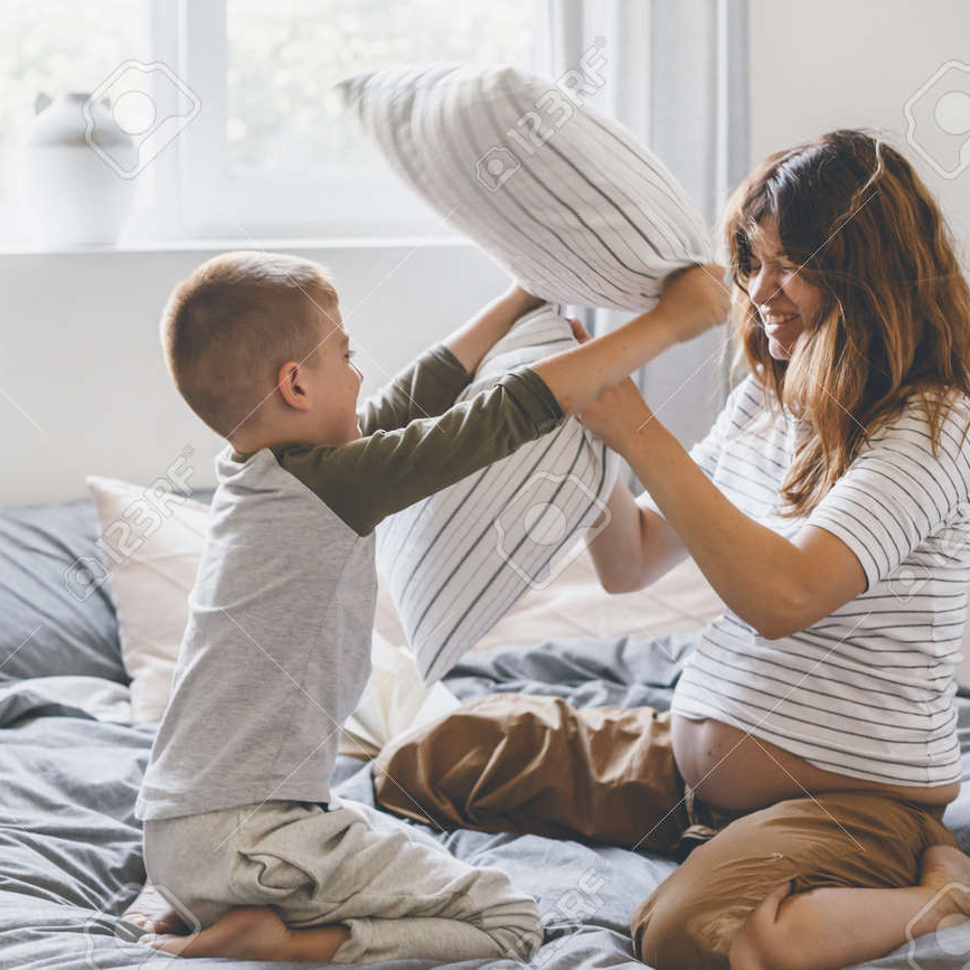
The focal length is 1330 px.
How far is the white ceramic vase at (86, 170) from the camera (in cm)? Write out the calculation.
Opposite edges: (78, 92), (78, 247)
Physical span: about 27.3 cm
Apparent span = 247 - 92 = 155 px
Distance from the camera = focal length * physical span / apparent span = 1330 * 27.3 / 155 = 234.3 cm
